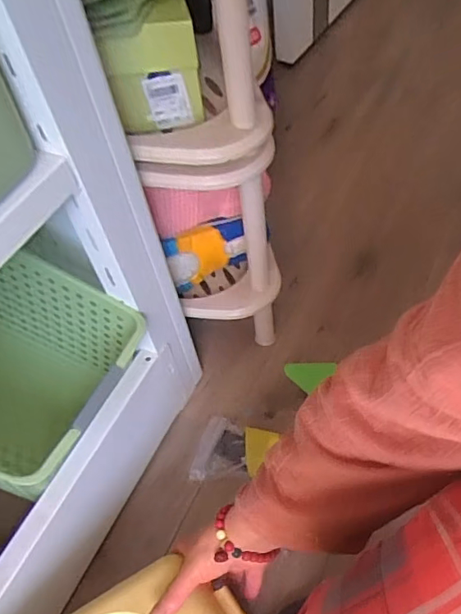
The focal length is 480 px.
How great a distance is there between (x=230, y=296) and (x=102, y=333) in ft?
0.591

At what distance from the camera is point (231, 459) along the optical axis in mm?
635

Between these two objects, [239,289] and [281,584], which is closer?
[281,584]

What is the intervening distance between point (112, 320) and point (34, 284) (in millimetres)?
91

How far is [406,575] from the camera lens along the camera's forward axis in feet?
0.579

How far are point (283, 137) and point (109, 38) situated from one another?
808mm

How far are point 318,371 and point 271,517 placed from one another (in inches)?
14.89

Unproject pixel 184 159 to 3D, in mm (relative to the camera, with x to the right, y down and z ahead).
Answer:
(-34, -128, 550)

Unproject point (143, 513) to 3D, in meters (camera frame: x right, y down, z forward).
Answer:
(-0.114, 0.275, 0.625)

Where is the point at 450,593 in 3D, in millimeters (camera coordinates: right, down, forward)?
(87, 114, 159)

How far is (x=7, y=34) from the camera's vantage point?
41.3 centimetres

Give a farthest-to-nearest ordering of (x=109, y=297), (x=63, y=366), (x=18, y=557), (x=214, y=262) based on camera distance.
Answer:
(x=214, y=262)
(x=63, y=366)
(x=109, y=297)
(x=18, y=557)

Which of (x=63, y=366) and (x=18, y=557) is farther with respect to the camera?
(x=63, y=366)

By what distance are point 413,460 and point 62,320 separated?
0.494m

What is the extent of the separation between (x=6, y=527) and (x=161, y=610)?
35.6 cm

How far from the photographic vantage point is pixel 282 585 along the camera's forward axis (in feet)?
1.720

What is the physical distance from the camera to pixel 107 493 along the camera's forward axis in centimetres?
62.8

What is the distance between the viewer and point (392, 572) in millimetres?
182

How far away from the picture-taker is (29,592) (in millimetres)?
505

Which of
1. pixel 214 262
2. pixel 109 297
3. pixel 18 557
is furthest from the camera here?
pixel 214 262

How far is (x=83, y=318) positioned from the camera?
0.625 meters

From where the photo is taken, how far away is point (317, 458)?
0.288 metres
